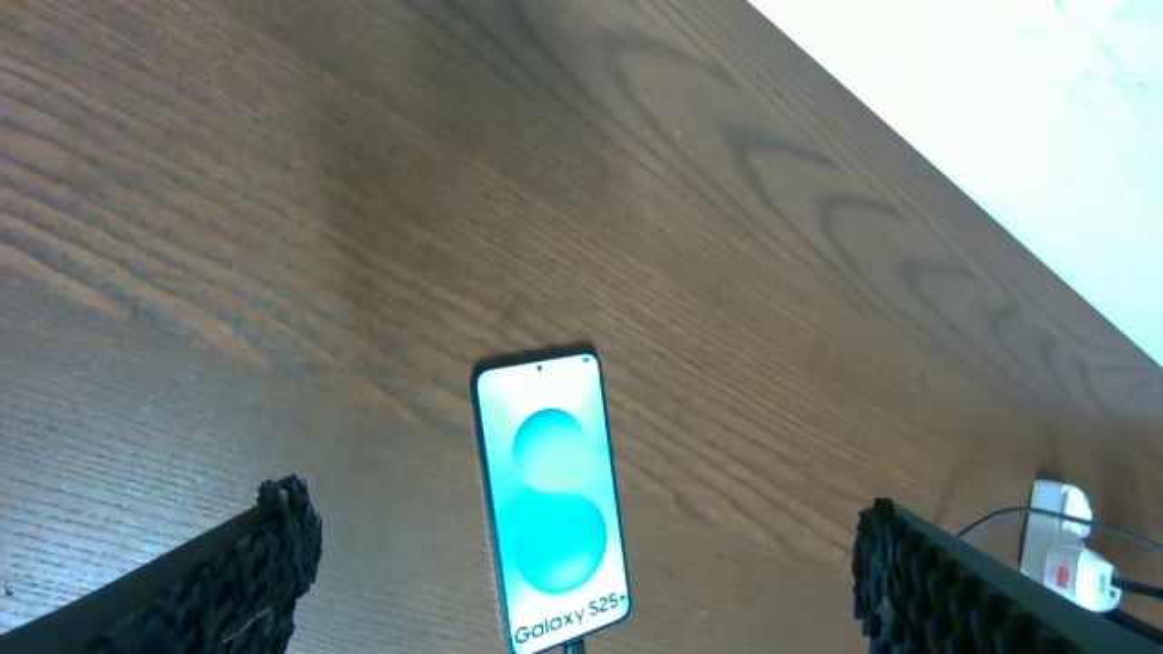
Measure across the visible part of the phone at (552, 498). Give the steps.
Actual size ≈ 7.5 cm
Opposite edges: (489, 507), (617, 490)
Size in pixels = √((617 − 489)² + (507 − 490)²) = 129 px
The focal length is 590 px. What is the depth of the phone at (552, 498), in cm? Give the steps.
Distance from the camera = focal length × actual size / size in pixels = 590 × 7.5 / 129 = 34.3 cm
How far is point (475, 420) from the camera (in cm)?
31.3
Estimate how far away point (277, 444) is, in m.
0.27
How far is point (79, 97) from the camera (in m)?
0.24
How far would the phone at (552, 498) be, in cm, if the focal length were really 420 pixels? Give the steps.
Distance from the camera = focal length × actual size / size in pixels = 420 × 7.5 / 129 = 24.4 cm
